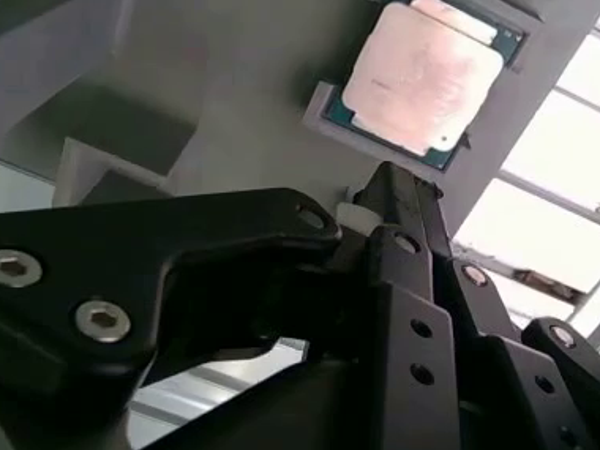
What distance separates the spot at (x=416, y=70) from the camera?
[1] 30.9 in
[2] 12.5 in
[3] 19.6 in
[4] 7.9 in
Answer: [4] 7.9 in
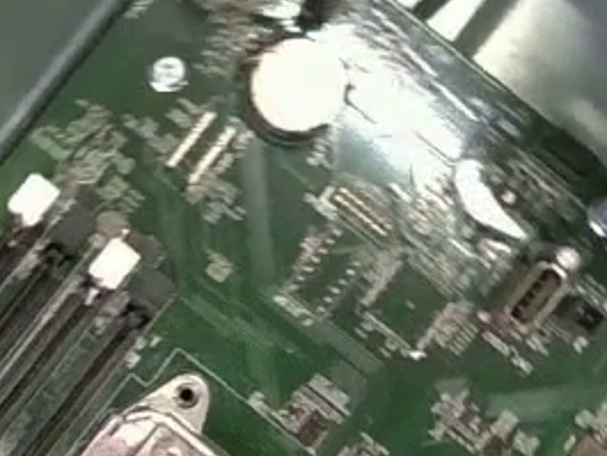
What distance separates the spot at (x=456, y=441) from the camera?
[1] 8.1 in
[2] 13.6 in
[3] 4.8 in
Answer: [1] 8.1 in
